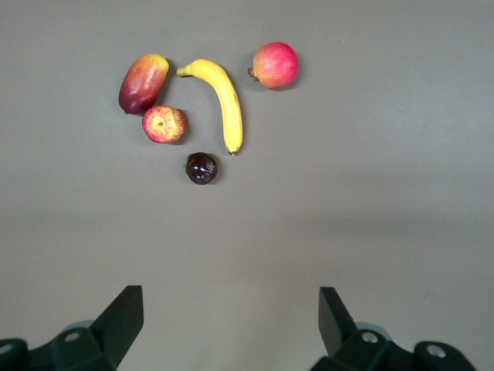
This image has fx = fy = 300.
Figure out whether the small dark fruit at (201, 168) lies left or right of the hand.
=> left
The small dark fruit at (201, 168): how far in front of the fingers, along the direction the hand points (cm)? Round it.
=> 39
